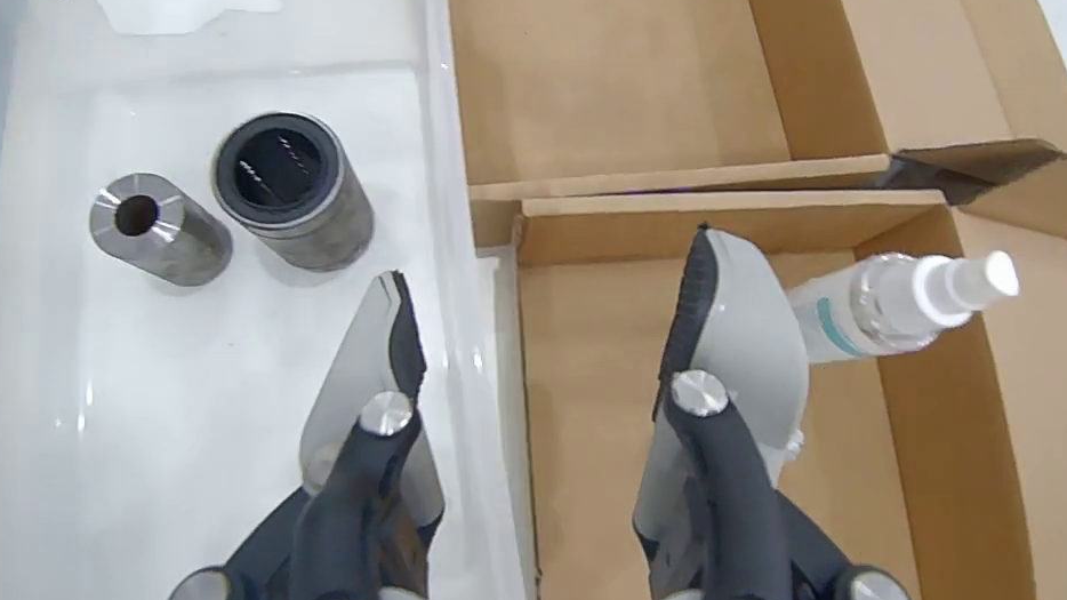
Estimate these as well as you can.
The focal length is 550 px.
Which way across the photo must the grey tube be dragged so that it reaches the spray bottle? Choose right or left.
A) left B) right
B)
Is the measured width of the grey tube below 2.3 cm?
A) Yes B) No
B)
